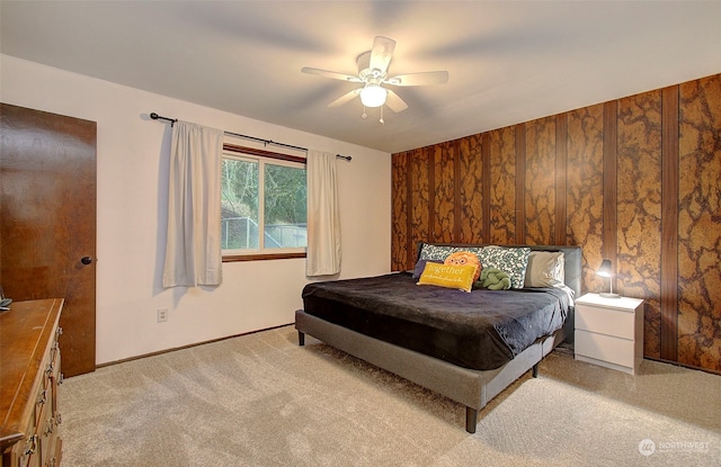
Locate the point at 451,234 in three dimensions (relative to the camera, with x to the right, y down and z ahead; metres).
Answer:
(1.27, 0.02, 4.40)

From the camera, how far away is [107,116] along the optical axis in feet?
9.05

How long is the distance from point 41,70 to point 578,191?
16.3ft

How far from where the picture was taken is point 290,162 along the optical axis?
3.98 m

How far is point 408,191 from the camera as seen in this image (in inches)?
196

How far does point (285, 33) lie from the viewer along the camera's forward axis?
206cm

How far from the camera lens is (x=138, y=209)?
2904 millimetres

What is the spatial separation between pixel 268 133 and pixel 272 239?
128 centimetres

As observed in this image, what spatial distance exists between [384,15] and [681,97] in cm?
276

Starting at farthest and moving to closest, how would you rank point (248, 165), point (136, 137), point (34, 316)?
point (248, 165)
point (136, 137)
point (34, 316)

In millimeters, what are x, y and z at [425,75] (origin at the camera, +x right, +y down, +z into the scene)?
(437, -1064, 2121)

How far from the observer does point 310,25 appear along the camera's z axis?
78.0 inches

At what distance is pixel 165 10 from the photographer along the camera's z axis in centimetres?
186

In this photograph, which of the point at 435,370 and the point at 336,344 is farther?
the point at 336,344

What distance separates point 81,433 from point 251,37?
104 inches

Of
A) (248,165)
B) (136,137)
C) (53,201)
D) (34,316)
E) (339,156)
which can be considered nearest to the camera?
(34,316)

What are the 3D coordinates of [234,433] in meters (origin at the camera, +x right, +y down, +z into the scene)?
(-0.74, 1.17, 1.84)

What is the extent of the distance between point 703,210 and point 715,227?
0.16 metres

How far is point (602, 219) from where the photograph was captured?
3.15 metres

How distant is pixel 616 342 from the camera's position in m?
2.60

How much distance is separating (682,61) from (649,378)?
245cm

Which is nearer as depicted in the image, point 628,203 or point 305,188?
point 628,203
